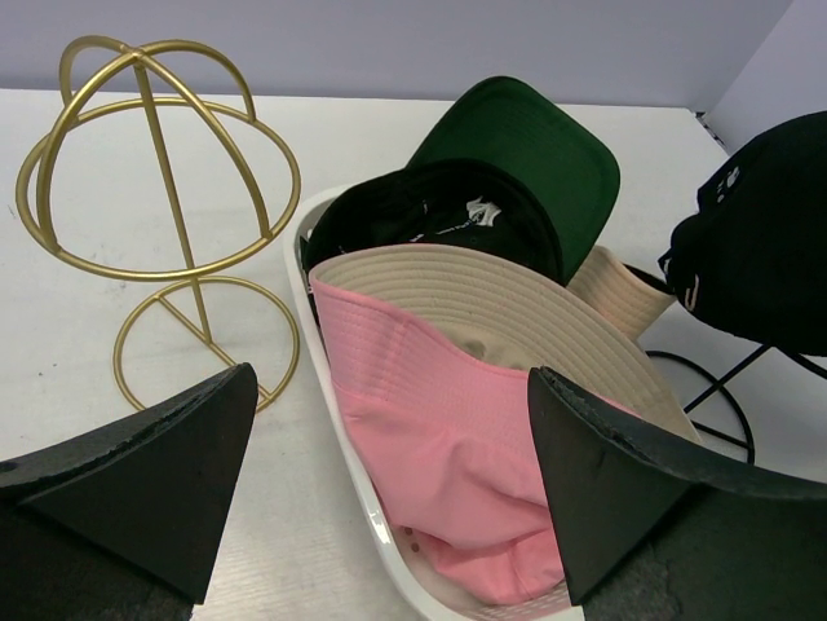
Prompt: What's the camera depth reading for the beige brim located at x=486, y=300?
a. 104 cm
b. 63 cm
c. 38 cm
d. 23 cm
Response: c.

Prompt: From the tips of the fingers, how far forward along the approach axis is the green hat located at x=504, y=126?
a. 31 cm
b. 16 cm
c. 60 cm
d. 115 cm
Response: a.

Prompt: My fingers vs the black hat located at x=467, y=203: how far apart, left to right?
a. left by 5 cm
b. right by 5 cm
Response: b.

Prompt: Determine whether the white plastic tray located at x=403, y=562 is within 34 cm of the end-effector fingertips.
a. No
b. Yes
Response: b.

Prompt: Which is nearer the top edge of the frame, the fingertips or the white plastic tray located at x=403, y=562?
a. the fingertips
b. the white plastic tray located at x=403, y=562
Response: a.

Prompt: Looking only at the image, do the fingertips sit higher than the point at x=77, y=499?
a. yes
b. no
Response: a.

